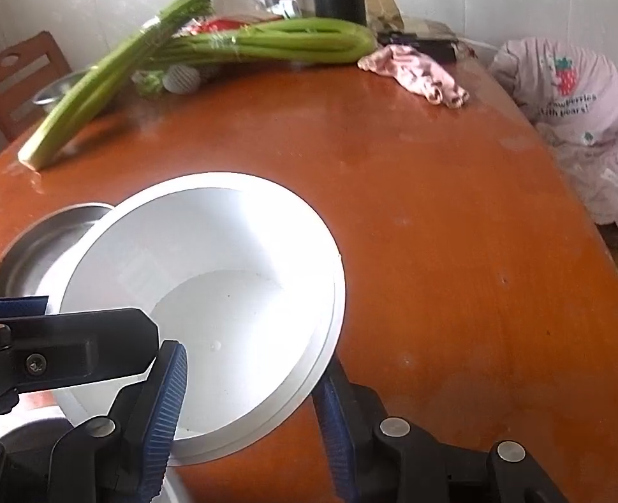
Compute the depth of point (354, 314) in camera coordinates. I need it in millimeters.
252 mm.
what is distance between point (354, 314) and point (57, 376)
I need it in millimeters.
198 mm.
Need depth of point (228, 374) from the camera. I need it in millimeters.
142 mm.
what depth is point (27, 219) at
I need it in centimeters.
36 cm.
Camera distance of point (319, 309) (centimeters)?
11 cm.
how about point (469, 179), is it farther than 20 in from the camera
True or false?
False.
